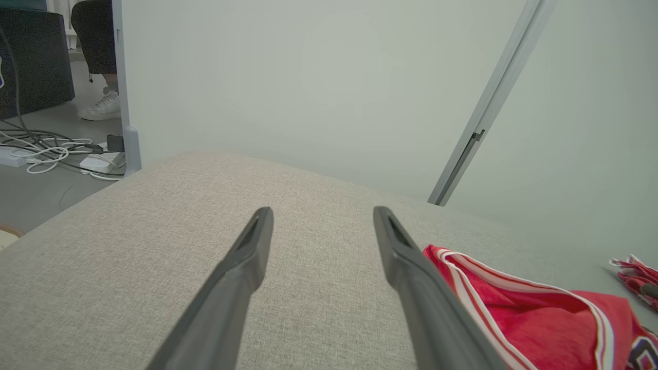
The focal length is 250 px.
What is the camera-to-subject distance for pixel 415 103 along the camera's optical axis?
66.6 centimetres

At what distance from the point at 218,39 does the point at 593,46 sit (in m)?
0.93

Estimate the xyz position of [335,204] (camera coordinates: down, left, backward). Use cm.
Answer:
(1.0, -0.8, -37.9)

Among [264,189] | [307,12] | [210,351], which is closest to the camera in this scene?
[210,351]

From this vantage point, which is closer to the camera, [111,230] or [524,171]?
[111,230]

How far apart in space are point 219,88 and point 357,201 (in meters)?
0.53

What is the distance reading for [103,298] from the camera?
0.18m

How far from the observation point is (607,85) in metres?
0.61

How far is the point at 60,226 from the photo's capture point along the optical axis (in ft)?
0.78

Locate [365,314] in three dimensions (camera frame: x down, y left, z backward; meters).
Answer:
(0.103, -0.031, -0.222)

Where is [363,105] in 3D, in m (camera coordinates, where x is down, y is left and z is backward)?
(-0.250, -0.089, -0.677)

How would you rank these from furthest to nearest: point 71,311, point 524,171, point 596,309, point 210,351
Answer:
point 524,171 > point 596,309 > point 71,311 > point 210,351

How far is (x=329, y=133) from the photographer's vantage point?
0.71 m

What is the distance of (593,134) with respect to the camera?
66.4 centimetres

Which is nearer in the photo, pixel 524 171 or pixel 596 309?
pixel 596 309

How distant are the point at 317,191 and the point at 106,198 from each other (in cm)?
27.1

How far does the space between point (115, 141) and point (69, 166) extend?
0.18 meters

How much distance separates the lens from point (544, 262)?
385 mm

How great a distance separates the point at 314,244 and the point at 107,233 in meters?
0.21

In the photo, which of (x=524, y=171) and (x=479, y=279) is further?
(x=524, y=171)

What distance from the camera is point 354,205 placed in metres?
0.39

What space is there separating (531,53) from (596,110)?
251mm

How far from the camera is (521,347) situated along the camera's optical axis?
0.20m
